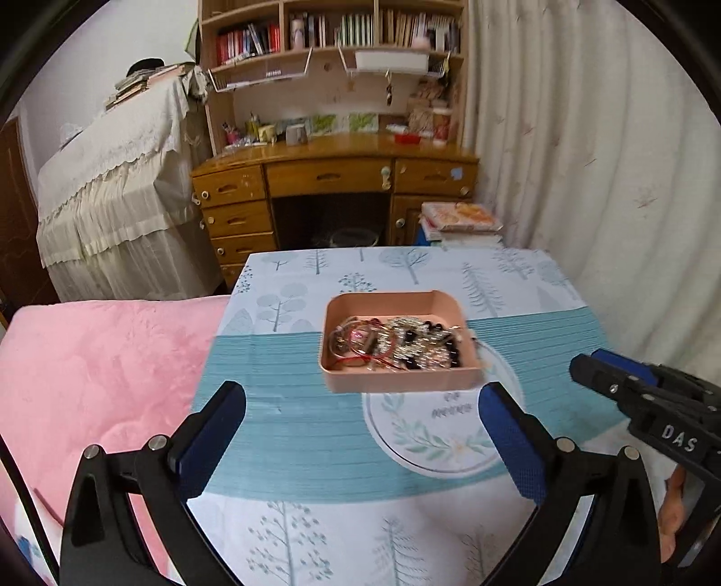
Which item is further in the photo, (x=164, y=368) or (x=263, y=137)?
(x=263, y=137)

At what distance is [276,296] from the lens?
442 mm

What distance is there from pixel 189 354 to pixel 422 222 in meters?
0.847

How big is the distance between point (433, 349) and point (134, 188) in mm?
1308

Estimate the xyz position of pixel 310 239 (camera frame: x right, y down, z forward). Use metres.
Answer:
(-0.249, -0.346, 1.394)

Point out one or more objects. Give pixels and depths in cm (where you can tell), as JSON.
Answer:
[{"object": "pink blanket", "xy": [90, 374]}, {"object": "round white mat", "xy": [428, 432], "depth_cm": 27.8}, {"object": "wooden desk", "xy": [333, 189], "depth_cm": 101.5}, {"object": "tree-print tablecloth", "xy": [293, 405], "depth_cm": 30.6}, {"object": "pink tray", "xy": [397, 383], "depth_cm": 30.2}, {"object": "curtain", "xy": [608, 157]}]

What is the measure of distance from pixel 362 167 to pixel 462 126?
55.7 cm

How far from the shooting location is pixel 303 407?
0.305 meters

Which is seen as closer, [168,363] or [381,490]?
[381,490]

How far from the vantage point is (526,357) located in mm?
341

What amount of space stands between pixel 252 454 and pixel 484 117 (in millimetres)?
1233

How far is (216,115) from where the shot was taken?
97.8 centimetres

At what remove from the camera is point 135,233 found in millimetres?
951

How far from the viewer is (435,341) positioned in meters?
0.348

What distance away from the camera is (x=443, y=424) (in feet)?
0.929

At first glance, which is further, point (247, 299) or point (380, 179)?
point (380, 179)

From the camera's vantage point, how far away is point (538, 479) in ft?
0.185

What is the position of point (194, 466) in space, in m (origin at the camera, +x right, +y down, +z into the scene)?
(-0.051, 0.050, 0.065)
